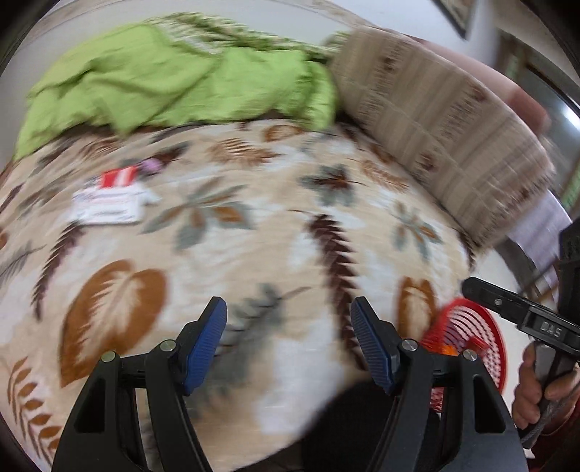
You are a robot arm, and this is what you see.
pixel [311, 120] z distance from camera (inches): 23.0
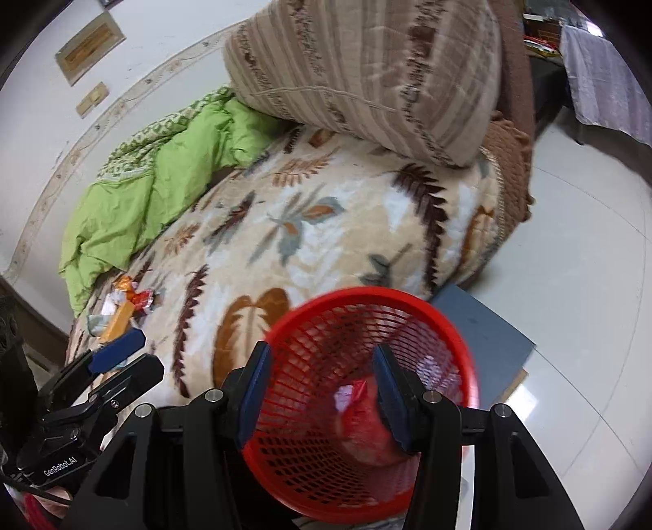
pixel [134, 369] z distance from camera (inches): 4.3
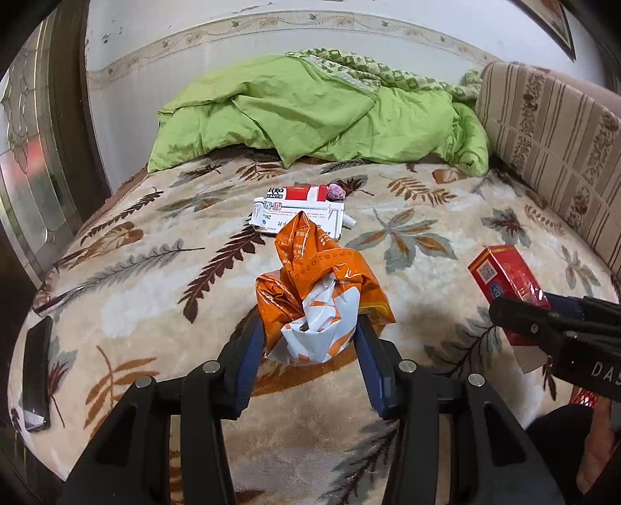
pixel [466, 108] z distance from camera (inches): 22.3
